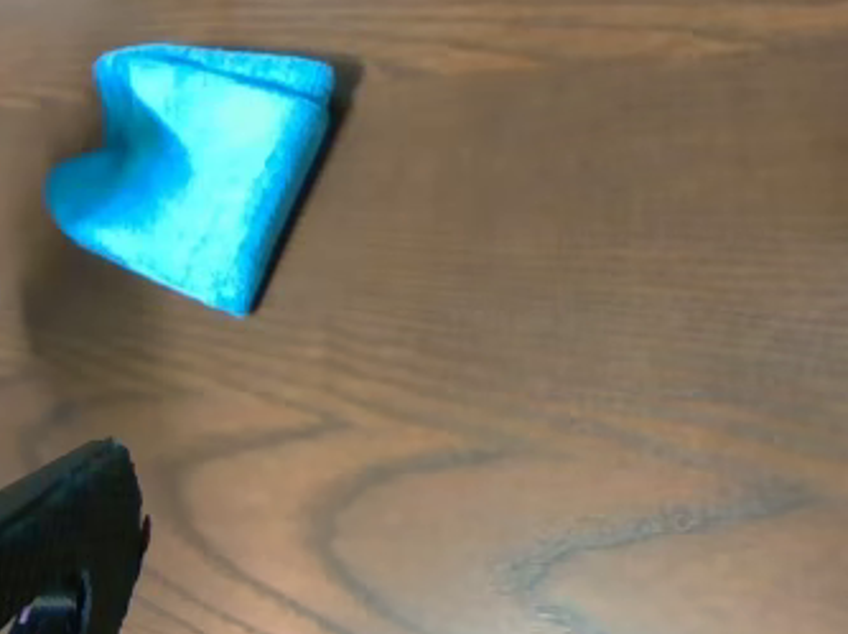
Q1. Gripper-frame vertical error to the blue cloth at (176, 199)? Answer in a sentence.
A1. It's 11.2 cm down in the gripper's frame.

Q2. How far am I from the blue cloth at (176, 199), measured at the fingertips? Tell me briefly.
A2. About 38.7 cm from the blue cloth.

